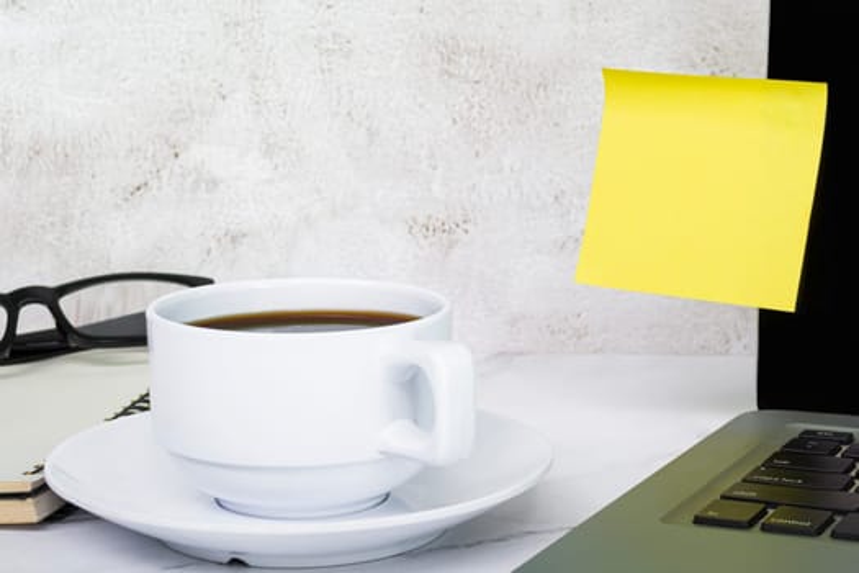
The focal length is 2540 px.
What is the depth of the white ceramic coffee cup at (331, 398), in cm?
76.6
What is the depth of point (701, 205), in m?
0.88
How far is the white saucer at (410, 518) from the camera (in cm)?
79.0
